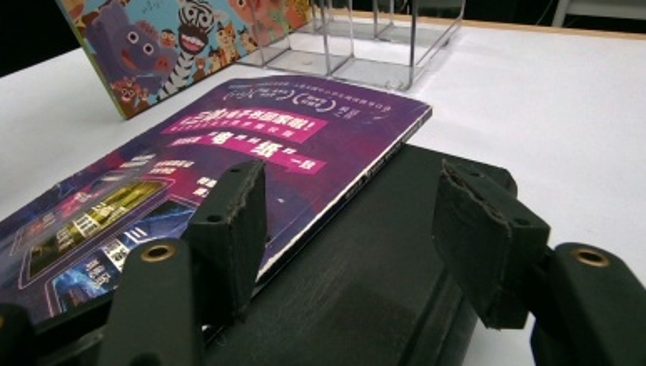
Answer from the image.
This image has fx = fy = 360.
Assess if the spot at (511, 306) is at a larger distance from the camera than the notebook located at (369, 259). No.
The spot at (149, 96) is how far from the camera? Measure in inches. About 13.2 in from the camera.
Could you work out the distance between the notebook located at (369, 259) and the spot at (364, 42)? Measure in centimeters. Close to 31.6 cm.
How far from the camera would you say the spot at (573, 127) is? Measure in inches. Estimated at 9.6 in.
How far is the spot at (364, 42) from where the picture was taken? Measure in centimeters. 39.3 cm from the camera.
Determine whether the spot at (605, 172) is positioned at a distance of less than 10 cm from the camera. No.
